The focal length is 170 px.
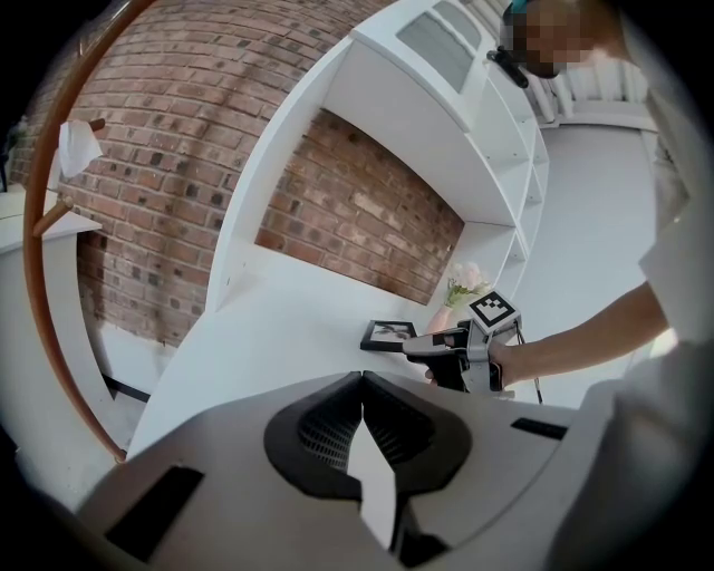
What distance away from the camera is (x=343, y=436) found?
0.264ft

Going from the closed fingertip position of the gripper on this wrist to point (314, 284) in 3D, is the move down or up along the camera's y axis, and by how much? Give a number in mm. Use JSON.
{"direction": "up", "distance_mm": 61}

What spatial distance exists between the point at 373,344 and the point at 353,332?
0.067 m

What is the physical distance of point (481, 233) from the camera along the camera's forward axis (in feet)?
1.888

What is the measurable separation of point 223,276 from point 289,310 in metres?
0.151

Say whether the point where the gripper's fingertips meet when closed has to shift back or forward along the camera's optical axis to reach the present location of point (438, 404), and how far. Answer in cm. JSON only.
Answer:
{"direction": "back", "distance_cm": 4.7}

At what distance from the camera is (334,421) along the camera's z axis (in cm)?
7.5

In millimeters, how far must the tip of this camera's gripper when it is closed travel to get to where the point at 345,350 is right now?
195

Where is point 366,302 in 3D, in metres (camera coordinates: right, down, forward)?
(0.027, 0.054, 0.583)

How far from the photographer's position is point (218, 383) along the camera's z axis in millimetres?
125

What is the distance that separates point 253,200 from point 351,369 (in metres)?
0.312

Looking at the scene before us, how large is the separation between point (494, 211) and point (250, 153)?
78.8 cm

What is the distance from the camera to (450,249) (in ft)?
2.573

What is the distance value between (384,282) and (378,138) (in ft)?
1.674

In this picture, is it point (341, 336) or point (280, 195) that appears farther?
point (280, 195)

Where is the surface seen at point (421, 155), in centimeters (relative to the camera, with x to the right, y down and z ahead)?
(17.9, -38.1, 39.8)

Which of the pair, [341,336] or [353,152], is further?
[353,152]

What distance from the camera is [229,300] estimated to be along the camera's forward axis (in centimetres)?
25.5

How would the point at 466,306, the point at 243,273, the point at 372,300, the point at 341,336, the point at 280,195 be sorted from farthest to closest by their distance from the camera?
the point at 372,300
the point at 280,195
the point at 243,273
the point at 341,336
the point at 466,306

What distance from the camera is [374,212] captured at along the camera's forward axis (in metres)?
0.566

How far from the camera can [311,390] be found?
8.0 cm

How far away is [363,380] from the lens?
10.0 centimetres

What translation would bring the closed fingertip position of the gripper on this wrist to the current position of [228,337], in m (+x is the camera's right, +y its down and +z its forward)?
(-0.180, 0.013, 0.076)

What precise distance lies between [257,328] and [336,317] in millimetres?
202

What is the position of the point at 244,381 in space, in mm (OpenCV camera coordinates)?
(-120, 100, 144)

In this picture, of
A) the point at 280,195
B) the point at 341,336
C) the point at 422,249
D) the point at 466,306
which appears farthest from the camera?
the point at 422,249

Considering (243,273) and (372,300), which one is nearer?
(243,273)
